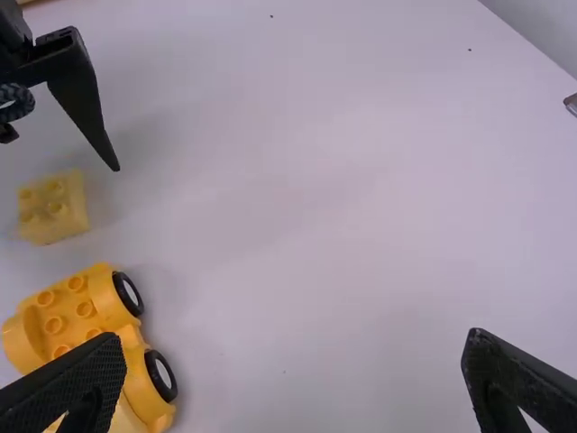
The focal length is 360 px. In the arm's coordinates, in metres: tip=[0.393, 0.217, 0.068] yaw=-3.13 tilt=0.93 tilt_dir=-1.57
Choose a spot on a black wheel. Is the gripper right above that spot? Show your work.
Black wheel: pixel (160, 373)
Where the gripper would land: (292, 377)
Gap right in the image ~ -0.065 m
Gap up in the image ~ 0.001 m
Image right, in the arm's axes = (cos(yaw), sin(yaw)) = (cos(-3.13), sin(-3.13)) = (-1.000, -0.012)
Image up, in the arm's axes = (-sin(yaw), cos(yaw)) = (0.012, -1.000)
Move = gap right * image right + gap up * image up = -0.065 * (-1.000, -0.012) + 0.001 * (0.012, -1.000) = (0.065, 0.000) m
Target = tip + move = (0.393, 0.217) + (0.065, 0.000) = (0.458, 0.217) m
Length of the move = sqrt(0.065**2 + 0.000**2) = 0.065 m
Lined up (within 0.02 m)? 0.065 >= 0.02, so no
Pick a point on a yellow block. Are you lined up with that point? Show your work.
Yellow block: pixel (50, 202)
Where the gripper would land: (292, 377)
Gap right in the image ~ -0.146 m
Gap up in the image ~ 0.096 m
Image right, in the arm's axes = (cos(yaw), sin(yaw)) = (cos(-3.13), sin(-3.13)) = (-1.000, -0.012)
Image up, in the arm's axes = (-sin(yaw), cos(yaw)) = (0.012, -1.000)
Move = gap right * image right + gap up * image up = -0.146 * (-1.000, -0.012) + 0.096 * (0.012, -1.000) = (0.147, -0.094) m
Target = tip + move = (0.393, 0.217) + (0.147, -0.094) = (0.540, 0.123) m
Length of the move = sqrt(0.147**2 + (-0.094)**2) = 0.174 m
Lined up (within 0.02 m)? 0.174 >= 0.02, so no
